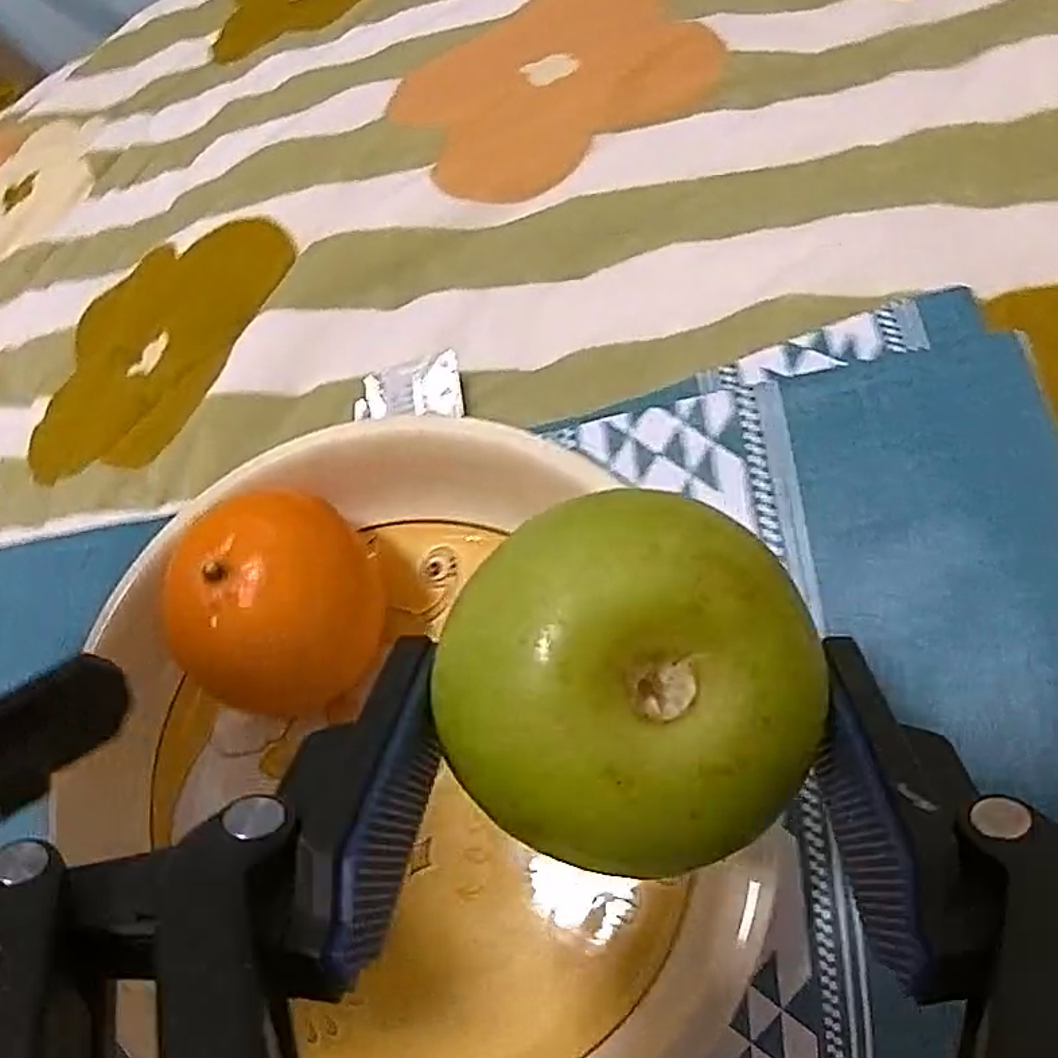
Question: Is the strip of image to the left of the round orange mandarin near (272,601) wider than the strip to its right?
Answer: no

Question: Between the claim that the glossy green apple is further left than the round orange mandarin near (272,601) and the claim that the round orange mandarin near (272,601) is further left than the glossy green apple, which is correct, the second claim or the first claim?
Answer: the second claim

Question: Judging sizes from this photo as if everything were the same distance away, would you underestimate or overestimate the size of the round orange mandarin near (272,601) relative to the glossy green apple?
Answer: underestimate

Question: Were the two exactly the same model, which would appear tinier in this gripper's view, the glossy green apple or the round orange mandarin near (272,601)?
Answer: the round orange mandarin

